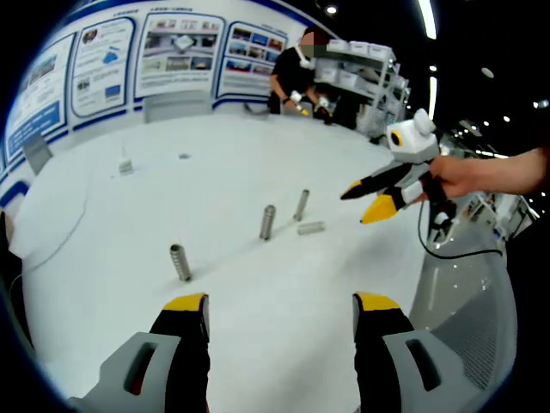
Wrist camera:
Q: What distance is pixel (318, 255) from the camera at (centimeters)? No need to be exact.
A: Its depth is about 26 centimeters.
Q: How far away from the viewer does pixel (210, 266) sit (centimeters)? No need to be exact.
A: I'd say 21 centimeters.
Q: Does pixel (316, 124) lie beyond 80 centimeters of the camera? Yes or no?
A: Yes.
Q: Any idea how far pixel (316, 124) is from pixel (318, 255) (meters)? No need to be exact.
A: Looks like 1.25 meters.
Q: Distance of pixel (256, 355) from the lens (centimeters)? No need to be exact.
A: The depth is 14 centimeters.
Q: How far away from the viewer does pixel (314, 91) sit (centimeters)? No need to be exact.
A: About 145 centimeters from the camera.
